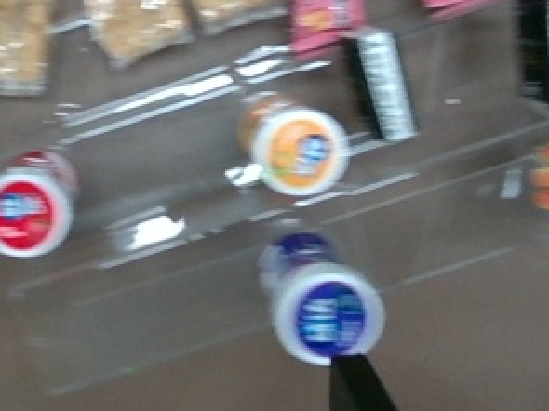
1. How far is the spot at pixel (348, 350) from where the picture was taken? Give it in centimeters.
The camera is 41.9 centimeters from the spot at pixel (348, 350).
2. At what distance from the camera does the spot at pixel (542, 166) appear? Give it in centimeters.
Its depth is about 49.1 centimeters.
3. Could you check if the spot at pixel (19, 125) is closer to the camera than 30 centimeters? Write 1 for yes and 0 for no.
0
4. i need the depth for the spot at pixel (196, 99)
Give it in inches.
23.5 inches from the camera.
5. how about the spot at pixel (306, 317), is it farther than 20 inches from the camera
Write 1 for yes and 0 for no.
0
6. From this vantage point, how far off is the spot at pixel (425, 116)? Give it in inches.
It's 25.0 inches away.
